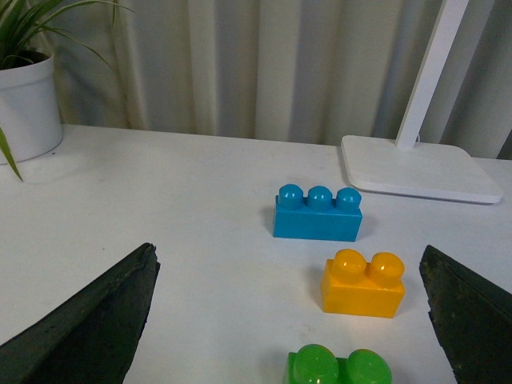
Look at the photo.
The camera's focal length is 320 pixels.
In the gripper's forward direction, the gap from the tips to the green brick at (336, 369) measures 4 centimeters.
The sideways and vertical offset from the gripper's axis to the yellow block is 8 centimeters right and 13 centimeters down.
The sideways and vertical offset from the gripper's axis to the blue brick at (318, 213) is 6 centimeters right and 12 centimeters down.
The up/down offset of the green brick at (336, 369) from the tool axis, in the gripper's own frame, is 12 centimeters down.
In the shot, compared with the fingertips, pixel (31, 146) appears higher.
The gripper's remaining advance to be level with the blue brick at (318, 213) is 22 centimeters.
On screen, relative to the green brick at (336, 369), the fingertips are higher.
